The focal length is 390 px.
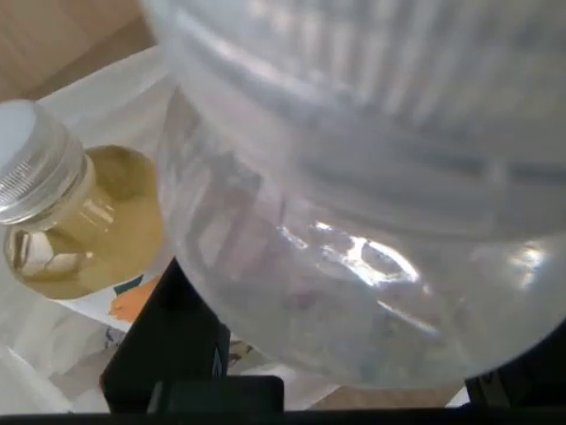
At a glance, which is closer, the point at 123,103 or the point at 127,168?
the point at 127,168

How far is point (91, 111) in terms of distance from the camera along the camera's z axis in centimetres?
20.6

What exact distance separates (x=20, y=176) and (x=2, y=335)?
16.7 centimetres

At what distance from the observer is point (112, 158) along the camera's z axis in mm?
149

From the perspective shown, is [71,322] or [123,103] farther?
[71,322]

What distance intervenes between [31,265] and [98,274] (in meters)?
0.024

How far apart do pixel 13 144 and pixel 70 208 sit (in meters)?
0.025

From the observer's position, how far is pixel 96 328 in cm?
27.3

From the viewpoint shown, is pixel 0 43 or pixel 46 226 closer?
pixel 46 226

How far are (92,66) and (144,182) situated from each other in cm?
46.2

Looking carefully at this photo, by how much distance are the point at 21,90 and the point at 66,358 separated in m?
0.415

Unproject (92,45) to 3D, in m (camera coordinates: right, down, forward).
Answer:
(-0.258, -0.227, 0.530)

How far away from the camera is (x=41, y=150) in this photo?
118 millimetres

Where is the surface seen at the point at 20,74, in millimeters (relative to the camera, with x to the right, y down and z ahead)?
(-337, -177, 504)

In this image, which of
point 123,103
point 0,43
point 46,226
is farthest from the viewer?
point 0,43

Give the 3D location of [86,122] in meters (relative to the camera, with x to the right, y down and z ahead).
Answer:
(-0.103, -0.048, 0.206)

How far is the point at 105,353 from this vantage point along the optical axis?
268mm

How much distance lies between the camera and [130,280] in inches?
5.84

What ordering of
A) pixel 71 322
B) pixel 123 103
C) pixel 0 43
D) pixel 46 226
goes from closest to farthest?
pixel 46 226 < pixel 123 103 < pixel 71 322 < pixel 0 43

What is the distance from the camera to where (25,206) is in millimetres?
121

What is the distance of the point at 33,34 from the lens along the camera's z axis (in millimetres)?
487

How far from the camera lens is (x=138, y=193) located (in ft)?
0.482
